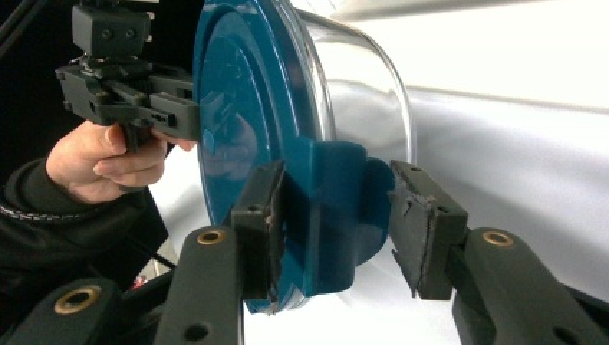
- Say whether the spot at x=262, y=38 sits closer to the lens than the spot at x=270, y=265 does.
- No
- Is the spot at x=522, y=56 at a shallower depth than the spot at x=257, y=255?
- No
- Find the depth of the spot at x=372, y=170.
- I'd say 10.4 centimeters.
